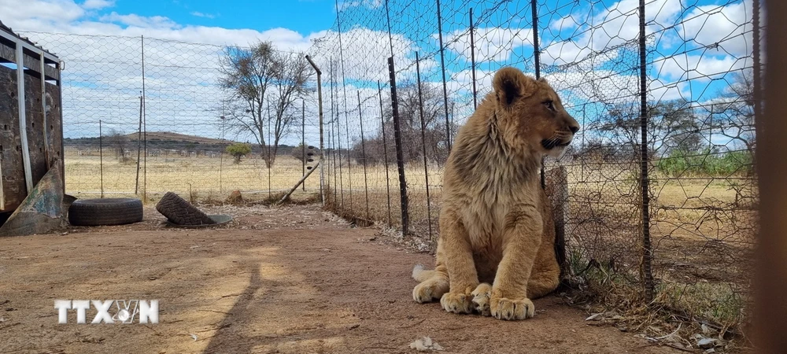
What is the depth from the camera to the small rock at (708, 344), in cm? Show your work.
Opposite edges: (696, 342), (720, 342)
Physical size across the view ≈ 13.5 cm
Apparent size = 720 - 696 = 24 px
Focal length ≈ 450 px
Distance from the camera = focal length * physical size / apparent size = 450 * 13.5 / 24 = 253.1 cm
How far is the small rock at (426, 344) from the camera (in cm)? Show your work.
Opposite edges: (408, 347), (442, 347)
Physical size across the view ≈ 19.7 cm
Apparent size = 442 - 408 = 34 px
Distance from the camera = focal length * physical size / apparent size = 450 * 19.7 / 34 = 260.7 cm
